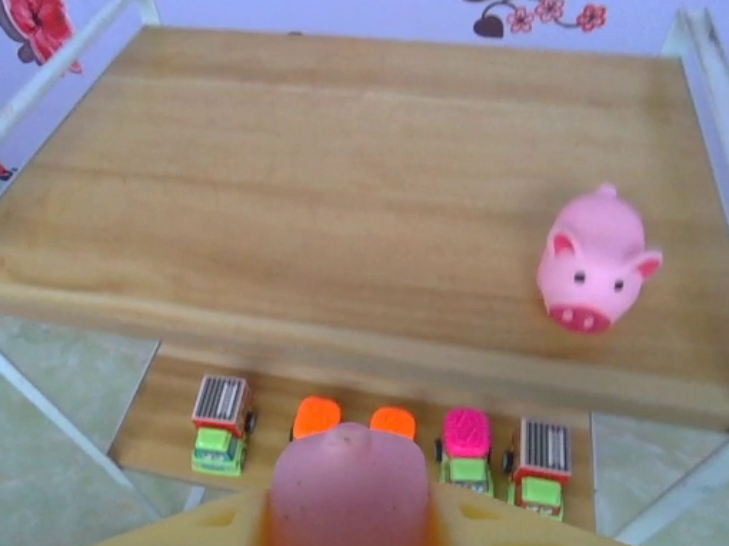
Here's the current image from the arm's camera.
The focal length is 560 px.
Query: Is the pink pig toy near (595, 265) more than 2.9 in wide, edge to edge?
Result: No
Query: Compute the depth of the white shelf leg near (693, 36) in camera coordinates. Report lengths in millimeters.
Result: 240 mm
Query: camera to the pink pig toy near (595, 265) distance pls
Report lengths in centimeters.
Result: 17 cm
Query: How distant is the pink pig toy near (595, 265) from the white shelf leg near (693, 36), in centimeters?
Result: 15 cm
